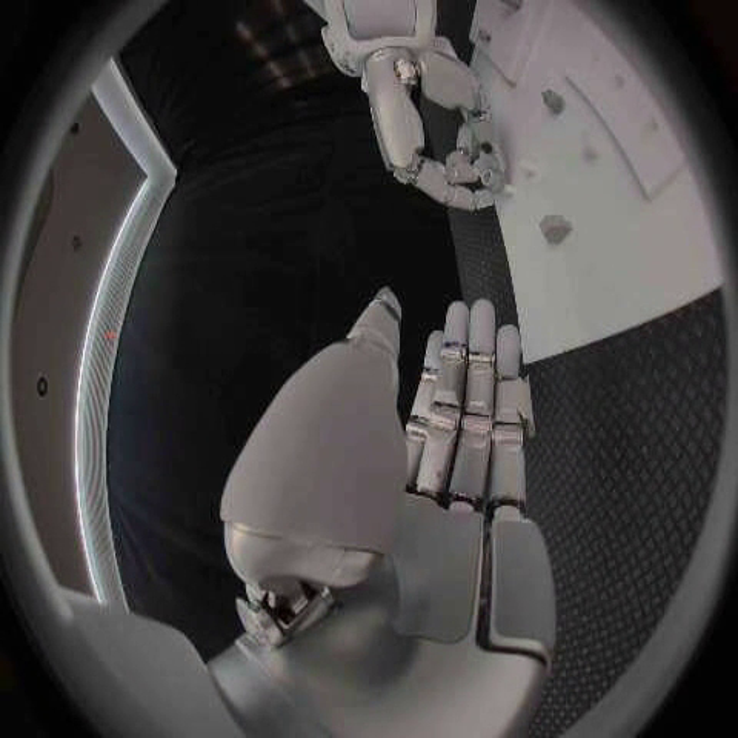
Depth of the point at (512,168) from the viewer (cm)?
14.6 cm
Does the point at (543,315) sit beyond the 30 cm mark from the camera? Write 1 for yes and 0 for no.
0
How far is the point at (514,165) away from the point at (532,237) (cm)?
7.1 cm
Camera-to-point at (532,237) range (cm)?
14.0 cm
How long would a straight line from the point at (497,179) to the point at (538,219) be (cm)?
7.1 cm
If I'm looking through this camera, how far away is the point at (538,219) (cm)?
12.8 cm
